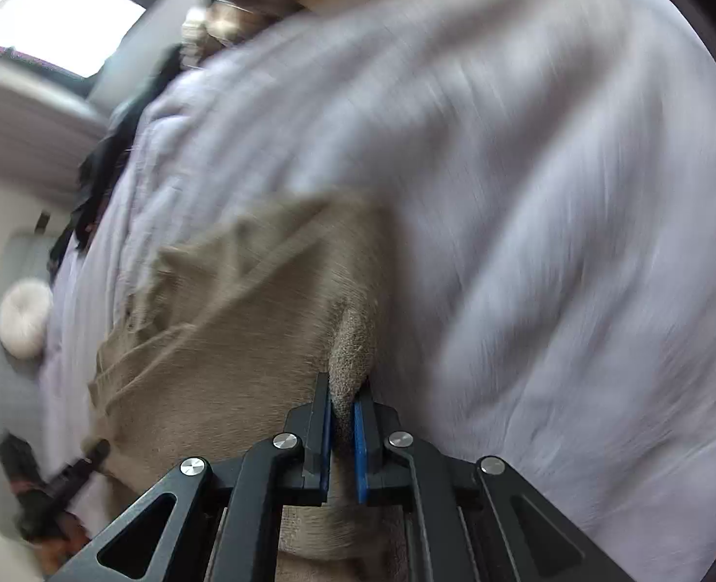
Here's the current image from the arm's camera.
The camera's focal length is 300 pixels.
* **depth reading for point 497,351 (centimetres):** 13.3
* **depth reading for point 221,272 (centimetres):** 20.2
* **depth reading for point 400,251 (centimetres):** 16.5
